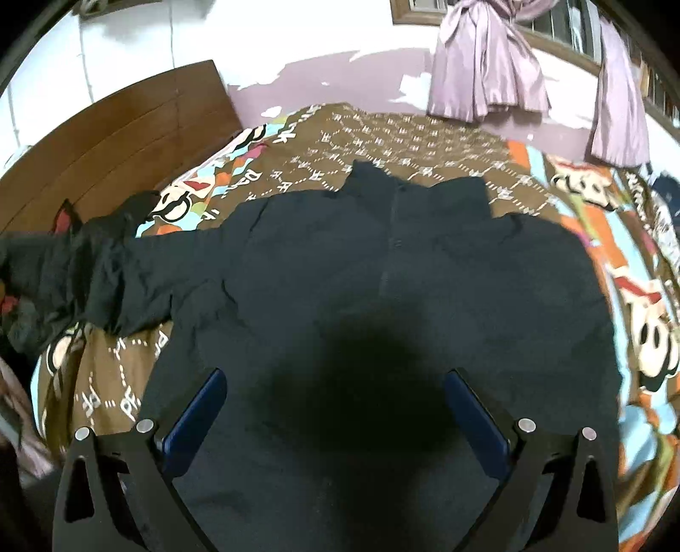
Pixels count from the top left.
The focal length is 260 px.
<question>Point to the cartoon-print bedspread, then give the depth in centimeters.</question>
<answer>[425, 140], 67.8 cm</answer>
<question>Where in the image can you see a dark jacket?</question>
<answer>[383, 272]</answer>
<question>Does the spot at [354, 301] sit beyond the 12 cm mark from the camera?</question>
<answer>yes</answer>
